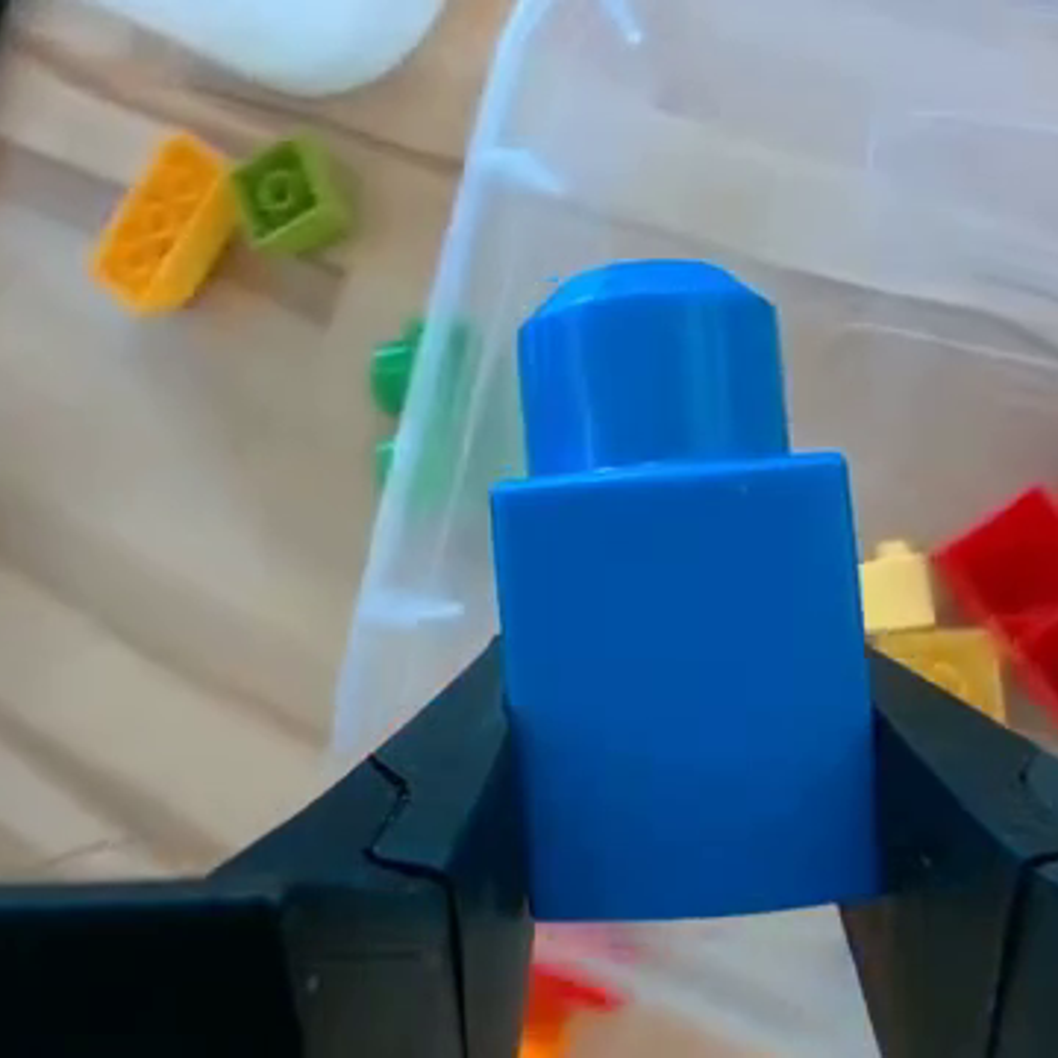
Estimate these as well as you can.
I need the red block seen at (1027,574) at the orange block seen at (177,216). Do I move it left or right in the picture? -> Left
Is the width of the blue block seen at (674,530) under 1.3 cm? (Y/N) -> N
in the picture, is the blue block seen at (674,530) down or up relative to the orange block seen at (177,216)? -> Down
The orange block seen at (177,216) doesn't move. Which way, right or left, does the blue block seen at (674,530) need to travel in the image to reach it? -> Left
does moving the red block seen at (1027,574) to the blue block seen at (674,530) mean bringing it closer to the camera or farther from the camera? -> Closer
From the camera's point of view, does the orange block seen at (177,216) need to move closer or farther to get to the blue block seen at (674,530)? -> Closer
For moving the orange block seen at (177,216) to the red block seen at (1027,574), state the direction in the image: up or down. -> Down
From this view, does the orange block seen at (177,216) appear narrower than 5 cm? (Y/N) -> Y
